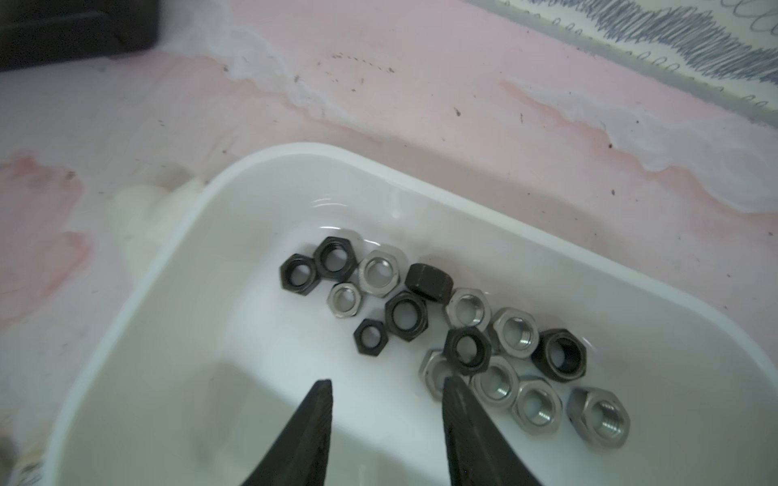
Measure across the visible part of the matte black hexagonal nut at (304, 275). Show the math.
Real span ≈ 2.4 cm
Opposite edges: (280, 268), (320, 280)
Apparent span = √((320 − 280)² + (280 − 268)²) = 42 px
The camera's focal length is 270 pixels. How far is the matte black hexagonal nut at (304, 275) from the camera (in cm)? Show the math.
Depth = focal length × real span ÷ apparent span = 270 × 2.4 ÷ 42 = 15.4 cm
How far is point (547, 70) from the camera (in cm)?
22.4
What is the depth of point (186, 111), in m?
0.203
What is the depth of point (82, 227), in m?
0.176
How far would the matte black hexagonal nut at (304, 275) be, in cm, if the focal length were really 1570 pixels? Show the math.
Depth = focal length × real span ÷ apparent span = 1570 × 2.4 ÷ 42 = 89.7 cm
